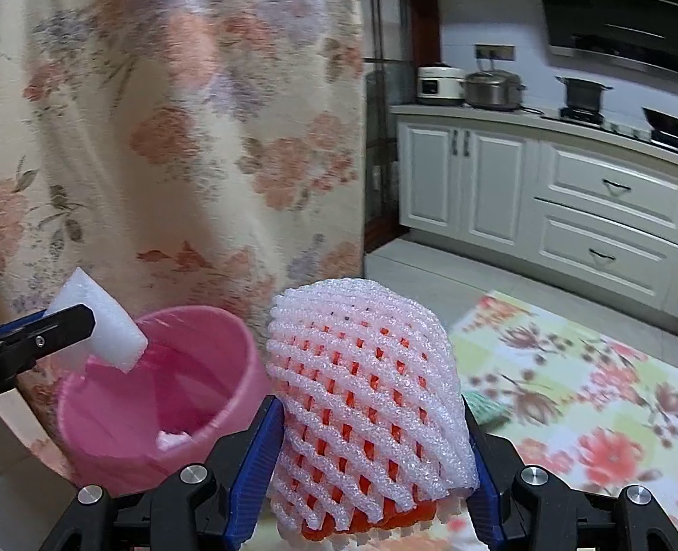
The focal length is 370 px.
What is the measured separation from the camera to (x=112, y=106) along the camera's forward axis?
12.96 inches

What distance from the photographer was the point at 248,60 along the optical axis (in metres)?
0.421

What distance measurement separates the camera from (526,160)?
4.663ft

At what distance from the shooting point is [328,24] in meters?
0.483

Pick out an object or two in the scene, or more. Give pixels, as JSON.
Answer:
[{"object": "foam fruit net", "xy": [368, 416]}]

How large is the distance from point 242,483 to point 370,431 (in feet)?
0.131

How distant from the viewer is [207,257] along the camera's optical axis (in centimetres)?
44.1

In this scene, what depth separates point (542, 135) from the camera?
131.9 cm

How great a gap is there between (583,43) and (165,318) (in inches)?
82.37

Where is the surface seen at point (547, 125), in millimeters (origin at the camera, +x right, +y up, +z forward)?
(859, 663, 1277)

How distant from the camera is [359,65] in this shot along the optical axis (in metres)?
0.553

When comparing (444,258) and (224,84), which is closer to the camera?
(224,84)

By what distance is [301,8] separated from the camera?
43.9cm

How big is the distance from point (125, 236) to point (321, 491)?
41.0cm

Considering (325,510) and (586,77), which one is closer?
(325,510)

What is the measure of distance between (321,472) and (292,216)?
0.493m

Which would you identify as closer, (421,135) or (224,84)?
(224,84)

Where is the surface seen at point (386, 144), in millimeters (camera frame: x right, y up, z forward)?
(278, 807, 2130)
